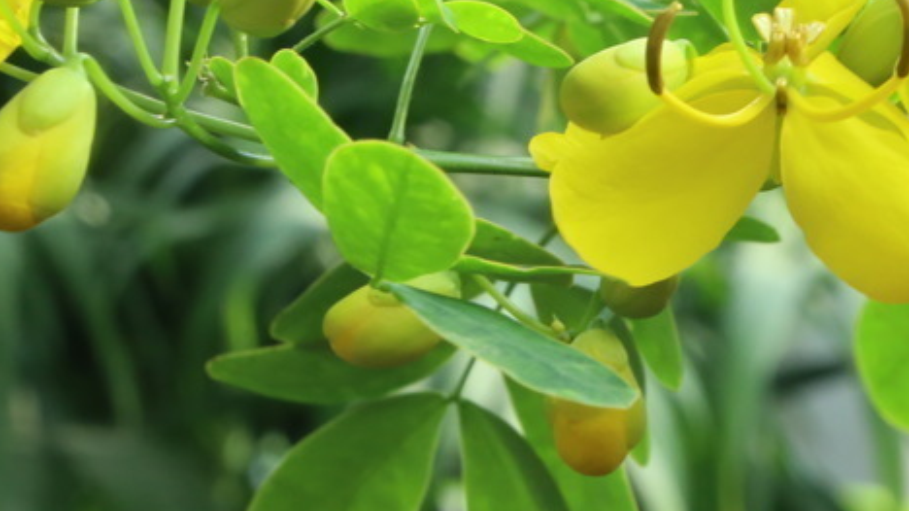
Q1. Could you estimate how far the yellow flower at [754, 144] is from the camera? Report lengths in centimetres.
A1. 20.1 cm.

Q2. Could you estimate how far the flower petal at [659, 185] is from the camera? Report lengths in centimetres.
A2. 20.0 cm.

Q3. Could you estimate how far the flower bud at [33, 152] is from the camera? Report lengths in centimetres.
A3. 21.5 cm.

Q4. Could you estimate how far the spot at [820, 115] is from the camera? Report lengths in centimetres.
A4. 19.4 cm.

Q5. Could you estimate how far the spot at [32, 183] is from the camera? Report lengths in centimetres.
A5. 21.4 cm.

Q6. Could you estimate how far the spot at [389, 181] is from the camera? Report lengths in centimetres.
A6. 21.3 cm.

